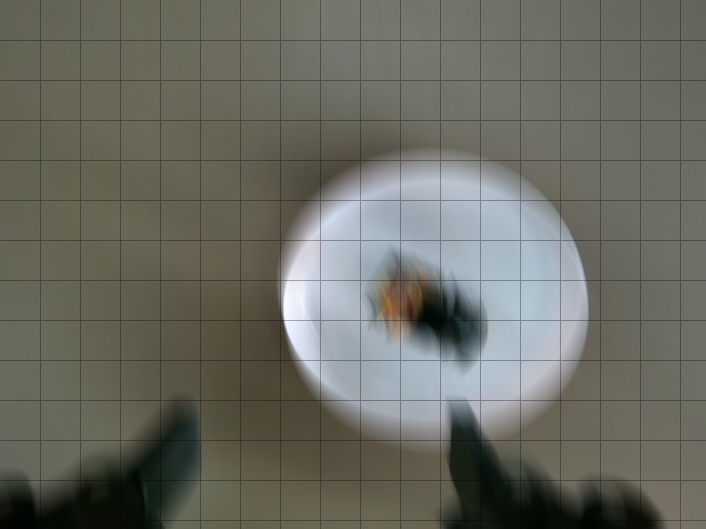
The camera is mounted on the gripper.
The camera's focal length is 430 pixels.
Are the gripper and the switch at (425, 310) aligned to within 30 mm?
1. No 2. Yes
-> 1
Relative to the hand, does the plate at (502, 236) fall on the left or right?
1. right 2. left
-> 1
